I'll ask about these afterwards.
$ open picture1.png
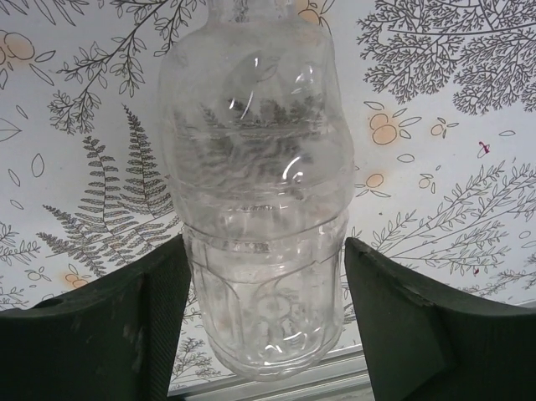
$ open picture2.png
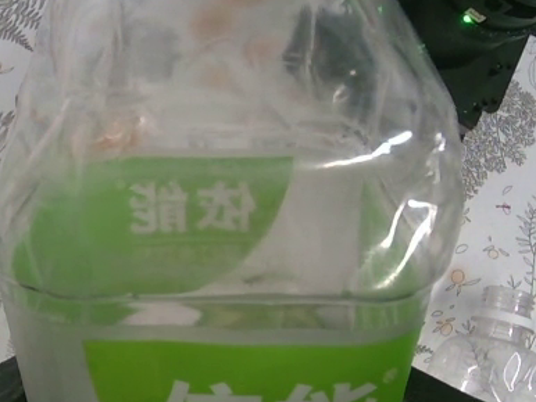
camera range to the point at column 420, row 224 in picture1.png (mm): 181
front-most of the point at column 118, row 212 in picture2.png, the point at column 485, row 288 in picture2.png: point at column 118, row 212 in picture2.png
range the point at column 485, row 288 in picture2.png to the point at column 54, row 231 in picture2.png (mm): 333
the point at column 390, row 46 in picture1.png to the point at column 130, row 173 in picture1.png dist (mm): 124
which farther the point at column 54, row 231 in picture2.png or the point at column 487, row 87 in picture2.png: point at column 487, row 87 in picture2.png
